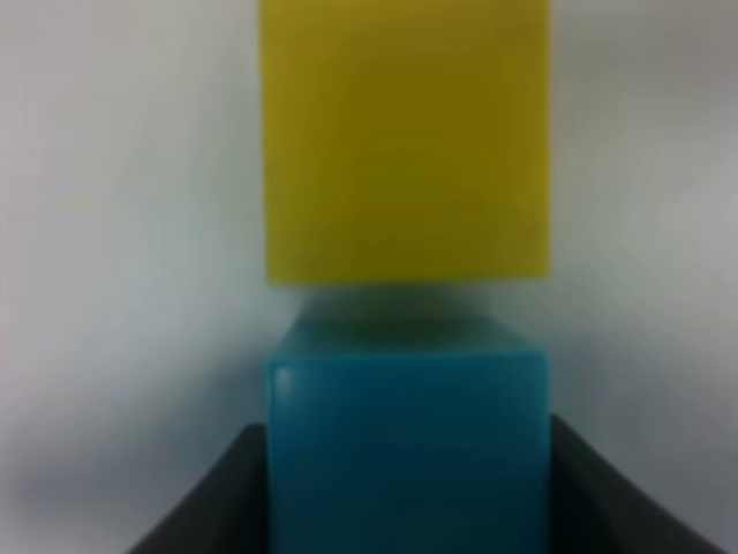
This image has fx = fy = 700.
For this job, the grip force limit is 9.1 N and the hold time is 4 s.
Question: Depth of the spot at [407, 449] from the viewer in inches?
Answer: approximately 4.2 inches

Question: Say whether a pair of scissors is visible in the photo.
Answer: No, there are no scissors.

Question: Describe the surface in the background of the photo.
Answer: It is a plain, pale whitish-grey surface that looks blurry.

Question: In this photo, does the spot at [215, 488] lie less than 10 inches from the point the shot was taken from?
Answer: yes

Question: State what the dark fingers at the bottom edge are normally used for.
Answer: Gripping and holding objects

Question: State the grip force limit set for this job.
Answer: The grip force limit is 9.1 N.

